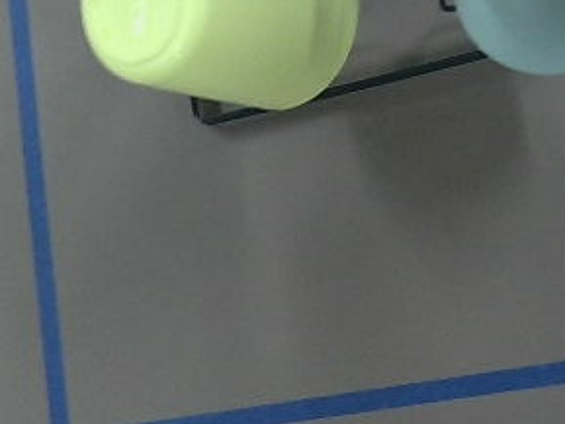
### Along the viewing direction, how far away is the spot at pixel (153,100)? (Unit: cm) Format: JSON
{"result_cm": 46.4}

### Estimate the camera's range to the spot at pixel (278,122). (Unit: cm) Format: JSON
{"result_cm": 45.2}

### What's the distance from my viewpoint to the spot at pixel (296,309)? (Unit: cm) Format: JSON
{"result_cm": 44.3}

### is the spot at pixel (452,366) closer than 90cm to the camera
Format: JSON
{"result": true}

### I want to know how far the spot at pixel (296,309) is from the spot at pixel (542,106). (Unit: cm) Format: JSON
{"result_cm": 15.3}

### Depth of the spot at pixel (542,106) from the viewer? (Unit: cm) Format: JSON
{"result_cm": 42.9}

